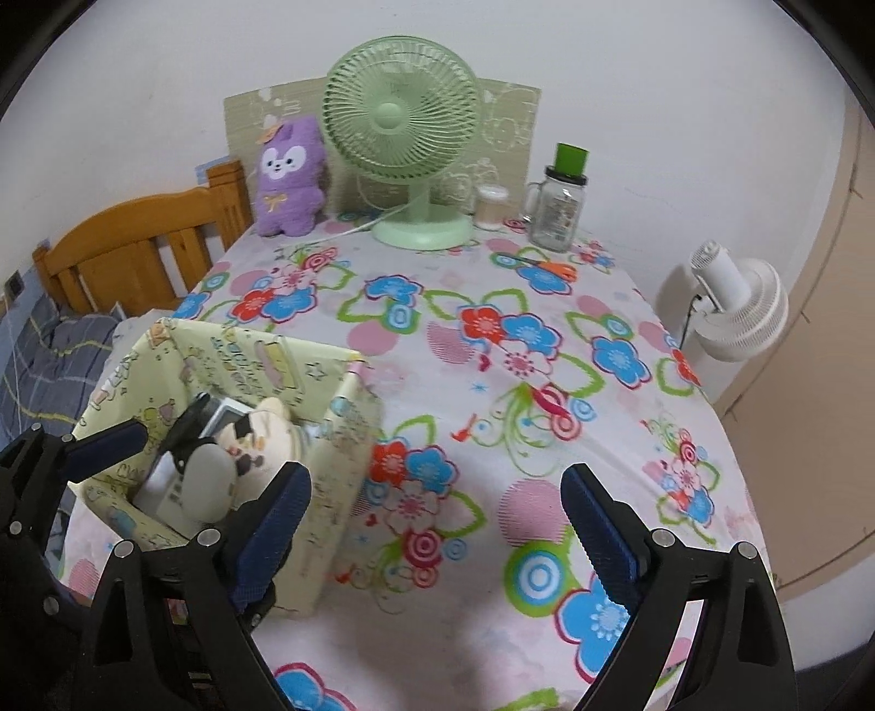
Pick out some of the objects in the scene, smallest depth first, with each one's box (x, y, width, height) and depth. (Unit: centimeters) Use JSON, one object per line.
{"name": "white computer mouse", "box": [180, 444, 57, 79], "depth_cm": 17.2}
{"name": "cream plush toy", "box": [215, 397, 91, 112], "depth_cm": 19.5}
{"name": "green desk fan", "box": [322, 36, 158, 214], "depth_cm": 30.1}
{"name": "purple plush toy", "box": [256, 115, 70, 122], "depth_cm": 47.1}
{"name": "orange handled scissors", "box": [498, 253, 80, 30], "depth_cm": 47.4}
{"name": "glass jar mug", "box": [521, 167, 66, 86], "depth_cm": 47.7}
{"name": "green patterned board", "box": [224, 78, 317, 135], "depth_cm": 52.2}
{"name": "small white container", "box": [474, 184, 35, 47], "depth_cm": 53.8}

